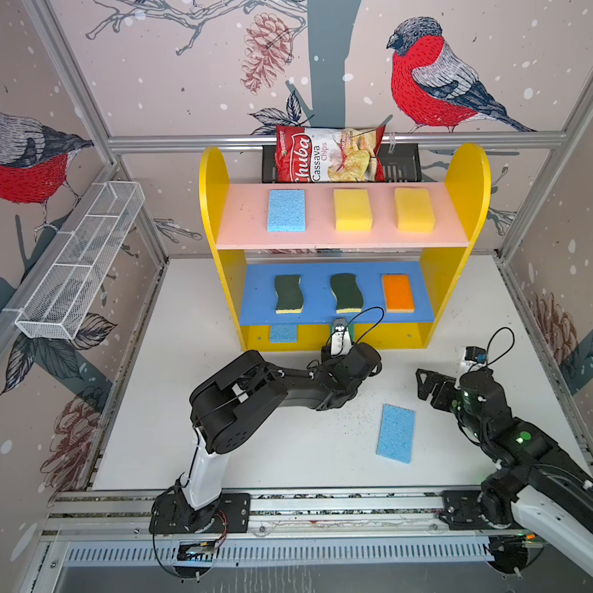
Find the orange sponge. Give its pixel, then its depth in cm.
(398, 290), 93.3 cm
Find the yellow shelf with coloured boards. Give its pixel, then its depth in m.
(290, 260), 1.261 m
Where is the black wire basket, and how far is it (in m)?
(400, 158), 0.956 m
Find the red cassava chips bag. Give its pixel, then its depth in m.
(304, 154), 0.889 m
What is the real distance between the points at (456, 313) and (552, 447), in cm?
54.1
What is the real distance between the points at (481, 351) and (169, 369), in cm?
77.0
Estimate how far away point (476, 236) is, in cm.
68.3
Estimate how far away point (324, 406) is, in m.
0.697
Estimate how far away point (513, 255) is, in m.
1.240
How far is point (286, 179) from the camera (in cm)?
90.9
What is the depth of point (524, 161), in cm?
101.4
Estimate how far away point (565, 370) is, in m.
0.986
